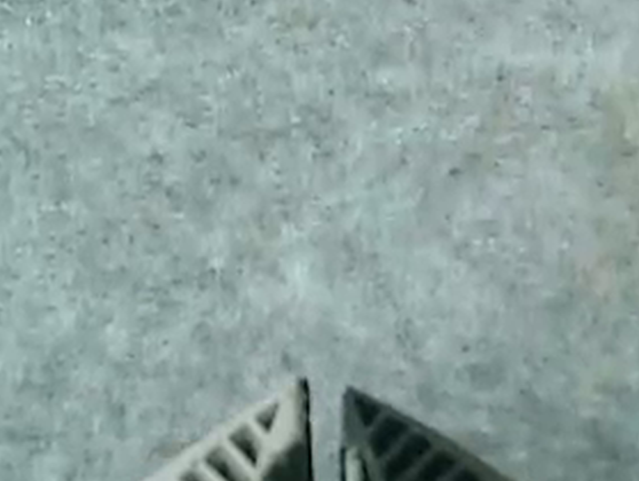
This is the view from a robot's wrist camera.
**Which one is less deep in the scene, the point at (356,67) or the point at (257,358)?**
It's the point at (257,358).

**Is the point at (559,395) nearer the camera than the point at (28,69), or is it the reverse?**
The point at (559,395) sits closer.

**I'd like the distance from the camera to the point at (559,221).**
Looks like 189mm.

